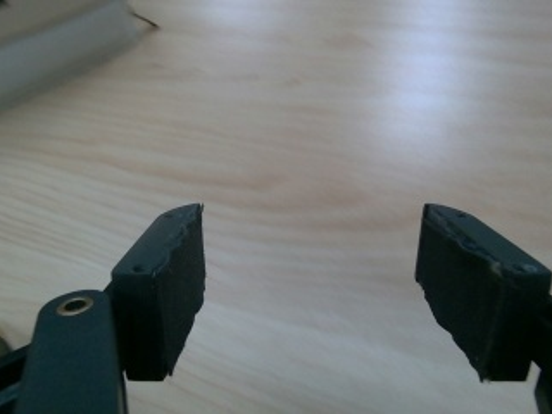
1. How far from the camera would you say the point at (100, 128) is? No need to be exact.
11 in from the camera.
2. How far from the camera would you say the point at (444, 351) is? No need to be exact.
Looks like 6 in.
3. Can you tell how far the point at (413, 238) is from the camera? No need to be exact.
That's 8 in.
